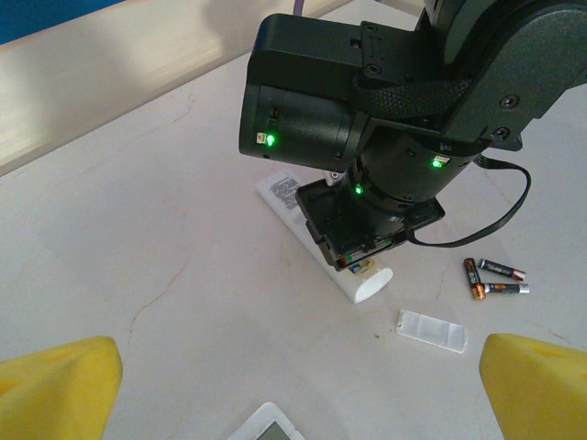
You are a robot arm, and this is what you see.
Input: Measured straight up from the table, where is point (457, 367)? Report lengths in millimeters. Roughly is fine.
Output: About 0 mm.
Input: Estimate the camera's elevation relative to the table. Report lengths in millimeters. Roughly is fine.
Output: About 328 mm.
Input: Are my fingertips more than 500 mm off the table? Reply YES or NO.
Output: NO.
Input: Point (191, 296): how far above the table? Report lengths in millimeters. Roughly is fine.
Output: About 0 mm.
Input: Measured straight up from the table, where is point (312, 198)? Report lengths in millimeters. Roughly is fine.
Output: About 119 mm.
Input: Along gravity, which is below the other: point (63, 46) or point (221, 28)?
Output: Point (221, 28).
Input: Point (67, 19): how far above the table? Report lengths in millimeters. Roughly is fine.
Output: About 128 mm.
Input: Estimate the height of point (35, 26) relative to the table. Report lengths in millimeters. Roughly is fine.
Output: About 133 mm.
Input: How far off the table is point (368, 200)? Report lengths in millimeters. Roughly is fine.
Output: About 149 mm.
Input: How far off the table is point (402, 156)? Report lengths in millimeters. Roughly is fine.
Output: About 197 mm.
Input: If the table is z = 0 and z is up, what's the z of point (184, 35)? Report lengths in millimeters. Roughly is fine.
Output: About 55 mm.
